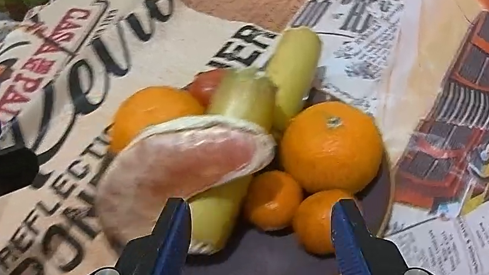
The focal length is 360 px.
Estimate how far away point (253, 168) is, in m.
0.175
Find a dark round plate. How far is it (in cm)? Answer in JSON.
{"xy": [263, 274], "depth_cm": 18.6}
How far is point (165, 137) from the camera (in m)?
0.177
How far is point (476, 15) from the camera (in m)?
0.316
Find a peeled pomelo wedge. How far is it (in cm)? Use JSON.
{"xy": [182, 157], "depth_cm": 17.5}
